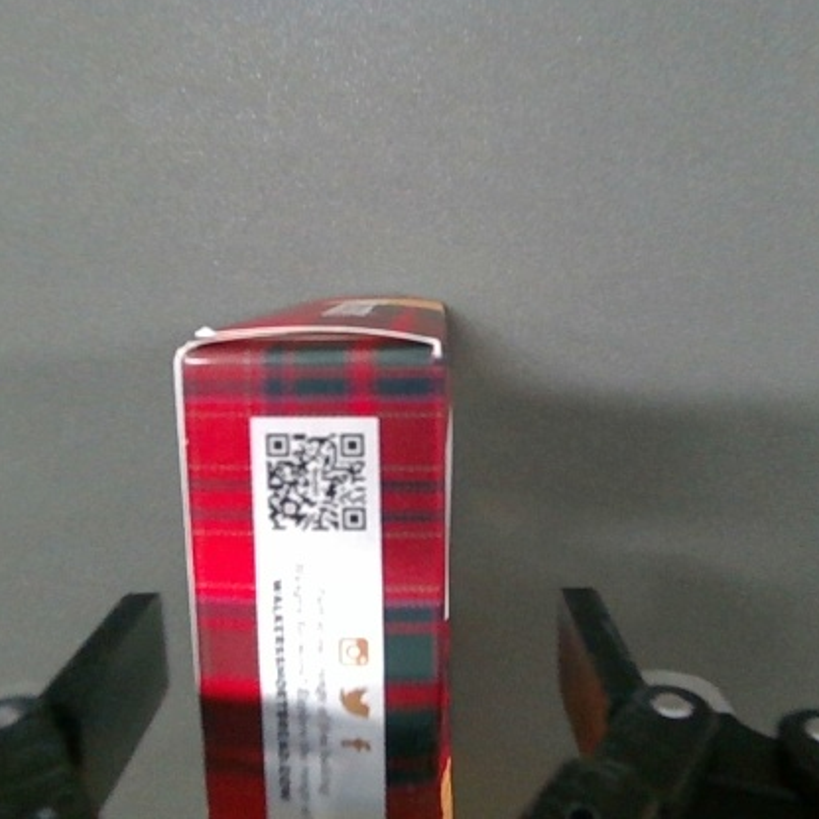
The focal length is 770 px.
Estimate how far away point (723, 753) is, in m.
0.10
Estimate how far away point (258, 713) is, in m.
0.12
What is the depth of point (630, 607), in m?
0.21
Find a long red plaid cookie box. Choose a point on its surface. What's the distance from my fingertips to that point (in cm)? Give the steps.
Where the fingertips would meet: at (354, 601), depth ≈ 16.3 cm
Long red plaid cookie box: at (312, 404), depth ≈ 10.9 cm
Forward = object depth - fingertip depth = 10.9 - 16.3 = -5.4 cm
Right of the fingertips ≈ -0.2 cm
Down from the fingertips ≈ -4.6 cm
Total distance = sqrt(forward^2 + right^2 + down^2) = sqrt((-5.4)^2 + (-0.2)^2 + (-4.6)^2) = 7.1 cm
